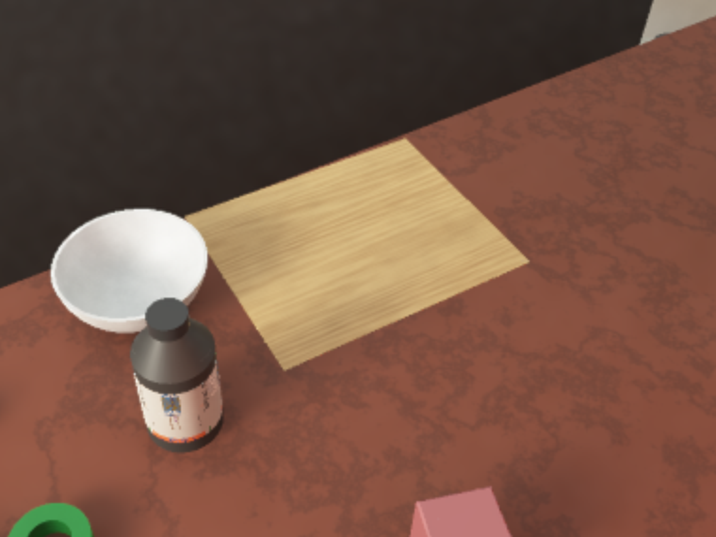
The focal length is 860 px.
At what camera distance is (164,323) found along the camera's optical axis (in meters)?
0.592

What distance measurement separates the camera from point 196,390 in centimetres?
62.4

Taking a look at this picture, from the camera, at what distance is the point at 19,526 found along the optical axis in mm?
605

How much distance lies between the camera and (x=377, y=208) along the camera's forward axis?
87.3 cm

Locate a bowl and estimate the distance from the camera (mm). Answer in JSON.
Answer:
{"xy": [129, 266], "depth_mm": 796}

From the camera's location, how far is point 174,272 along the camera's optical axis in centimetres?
79.0

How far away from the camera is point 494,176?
916mm

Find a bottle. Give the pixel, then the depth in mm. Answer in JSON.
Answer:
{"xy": [178, 377], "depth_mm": 606}

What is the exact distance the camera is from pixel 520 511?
653 millimetres

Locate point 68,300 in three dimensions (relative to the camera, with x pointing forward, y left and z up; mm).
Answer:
(731, 250, -27)

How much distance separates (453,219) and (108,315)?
13.68 inches

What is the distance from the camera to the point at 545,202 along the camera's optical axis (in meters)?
0.890

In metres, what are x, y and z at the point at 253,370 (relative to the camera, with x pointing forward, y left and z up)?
(0.730, 0.089, -0.085)
